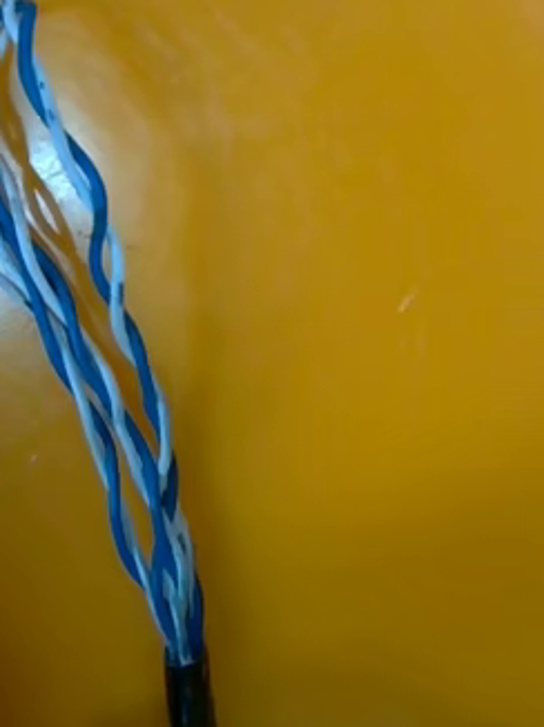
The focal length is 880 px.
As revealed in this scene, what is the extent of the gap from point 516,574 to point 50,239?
6.0 centimetres

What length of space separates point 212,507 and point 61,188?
37mm

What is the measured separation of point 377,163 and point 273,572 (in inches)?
1.80

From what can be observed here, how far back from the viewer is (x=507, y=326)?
0.283 feet

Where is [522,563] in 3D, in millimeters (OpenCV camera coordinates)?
(27, 21, 93)

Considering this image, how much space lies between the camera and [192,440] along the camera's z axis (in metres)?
0.10

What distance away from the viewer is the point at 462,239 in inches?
3.33

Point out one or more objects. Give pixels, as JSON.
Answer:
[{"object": "black band", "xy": [190, 721]}]

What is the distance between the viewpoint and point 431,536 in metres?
0.09

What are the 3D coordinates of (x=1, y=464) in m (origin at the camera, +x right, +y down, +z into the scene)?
(-0.030, 0.011, 0.100)

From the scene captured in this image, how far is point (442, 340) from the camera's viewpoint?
8.8 cm

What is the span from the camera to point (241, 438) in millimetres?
94

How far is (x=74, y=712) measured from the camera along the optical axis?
108 mm

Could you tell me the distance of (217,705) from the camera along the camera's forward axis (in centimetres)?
10.5

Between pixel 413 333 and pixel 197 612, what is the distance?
0.128ft
